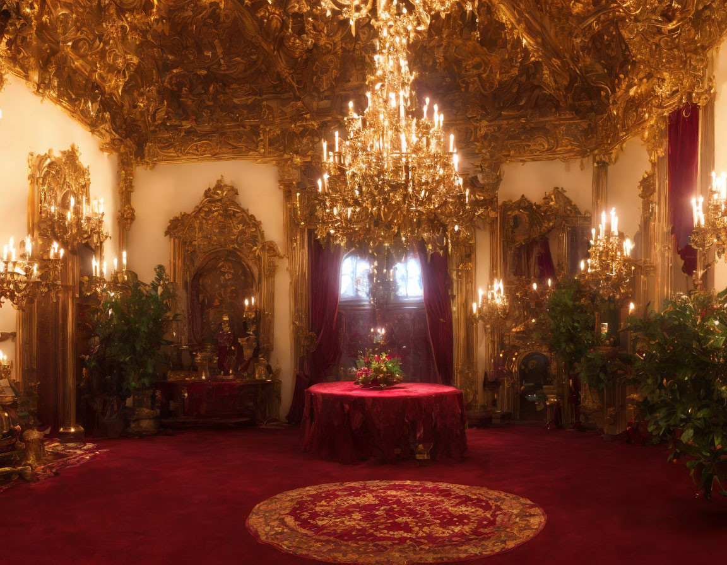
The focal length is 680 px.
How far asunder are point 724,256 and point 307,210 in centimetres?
673

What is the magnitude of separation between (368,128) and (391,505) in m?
3.56

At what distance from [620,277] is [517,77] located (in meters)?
4.41

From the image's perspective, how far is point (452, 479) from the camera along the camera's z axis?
7.02 metres

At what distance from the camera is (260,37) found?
10484 mm

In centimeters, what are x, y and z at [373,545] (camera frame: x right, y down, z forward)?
(7, 188, 487)

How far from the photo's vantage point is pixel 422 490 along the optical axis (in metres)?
6.50

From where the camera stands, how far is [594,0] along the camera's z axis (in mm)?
8734

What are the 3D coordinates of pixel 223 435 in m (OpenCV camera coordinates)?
(-2.08, 2.28, 10.13)

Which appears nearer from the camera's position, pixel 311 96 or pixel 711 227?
pixel 711 227

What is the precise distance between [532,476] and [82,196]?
744 centimetres

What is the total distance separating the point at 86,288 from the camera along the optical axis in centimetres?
1004

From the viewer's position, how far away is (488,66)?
10789 millimetres

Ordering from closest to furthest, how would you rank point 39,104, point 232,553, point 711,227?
point 232,553, point 711,227, point 39,104

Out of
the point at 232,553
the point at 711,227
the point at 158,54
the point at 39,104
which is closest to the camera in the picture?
the point at 232,553

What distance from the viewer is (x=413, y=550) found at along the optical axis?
474 cm

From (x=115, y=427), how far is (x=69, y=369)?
3.78 feet

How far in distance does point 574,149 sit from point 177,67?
262 inches

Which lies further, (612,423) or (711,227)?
(612,423)

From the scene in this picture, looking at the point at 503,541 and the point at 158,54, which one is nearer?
the point at 503,541

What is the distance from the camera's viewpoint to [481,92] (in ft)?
37.0

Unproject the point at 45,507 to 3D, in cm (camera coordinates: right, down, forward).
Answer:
(-273, 194, 584)

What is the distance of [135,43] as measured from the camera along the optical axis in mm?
10250
